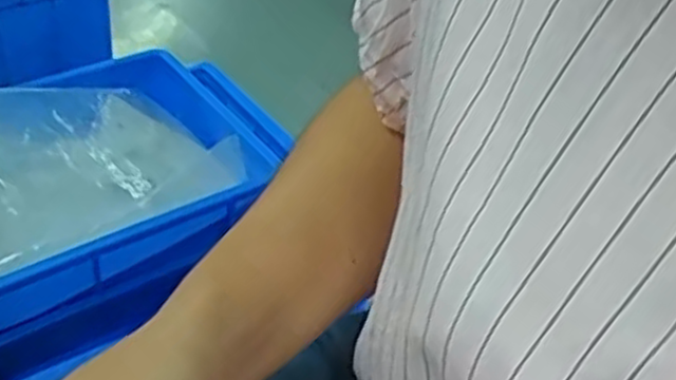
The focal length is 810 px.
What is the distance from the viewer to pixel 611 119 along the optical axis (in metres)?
0.23

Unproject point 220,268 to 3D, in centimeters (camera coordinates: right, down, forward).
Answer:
(-5.1, 3.4, 34.7)

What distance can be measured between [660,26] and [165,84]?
0.81 metres

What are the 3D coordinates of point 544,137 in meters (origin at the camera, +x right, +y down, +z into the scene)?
(0.059, -0.015, 0.237)

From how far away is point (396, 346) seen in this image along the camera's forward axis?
12.31 inches

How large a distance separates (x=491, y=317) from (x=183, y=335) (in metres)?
0.12

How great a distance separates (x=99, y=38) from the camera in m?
1.26

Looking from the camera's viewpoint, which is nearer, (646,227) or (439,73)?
(646,227)

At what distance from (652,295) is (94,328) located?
65.6cm

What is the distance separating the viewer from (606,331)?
226 mm

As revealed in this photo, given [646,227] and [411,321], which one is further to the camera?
[411,321]

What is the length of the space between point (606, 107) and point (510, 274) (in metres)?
0.06

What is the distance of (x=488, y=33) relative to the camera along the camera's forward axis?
0.26 m

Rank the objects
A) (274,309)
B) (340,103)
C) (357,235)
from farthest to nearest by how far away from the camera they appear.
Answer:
(340,103), (357,235), (274,309)

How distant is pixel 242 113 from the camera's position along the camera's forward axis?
3.273 ft

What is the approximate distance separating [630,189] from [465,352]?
0.07 meters

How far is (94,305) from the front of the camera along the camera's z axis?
767mm

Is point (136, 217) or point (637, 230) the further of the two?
point (136, 217)

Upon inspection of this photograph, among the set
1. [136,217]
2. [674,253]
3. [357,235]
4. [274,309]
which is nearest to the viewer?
[674,253]

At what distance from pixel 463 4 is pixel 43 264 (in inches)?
21.11

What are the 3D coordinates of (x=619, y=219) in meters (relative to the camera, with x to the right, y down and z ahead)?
(0.075, 0.008, 0.225)

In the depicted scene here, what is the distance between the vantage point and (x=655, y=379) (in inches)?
8.59

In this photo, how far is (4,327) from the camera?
718mm
